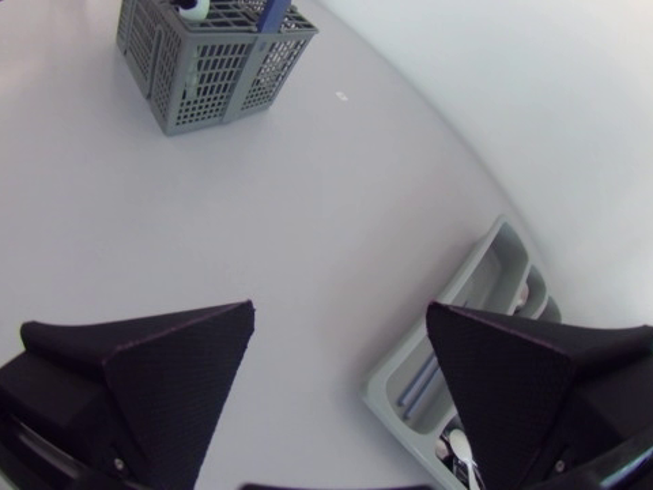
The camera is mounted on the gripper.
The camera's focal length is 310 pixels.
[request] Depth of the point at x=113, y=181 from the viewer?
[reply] ~21.7 centimetres
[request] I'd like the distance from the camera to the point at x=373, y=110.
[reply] ~46.4 centimetres
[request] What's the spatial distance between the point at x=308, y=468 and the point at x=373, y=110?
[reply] ~48.4 centimetres
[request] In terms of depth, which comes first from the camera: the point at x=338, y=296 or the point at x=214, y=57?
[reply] The point at x=214, y=57
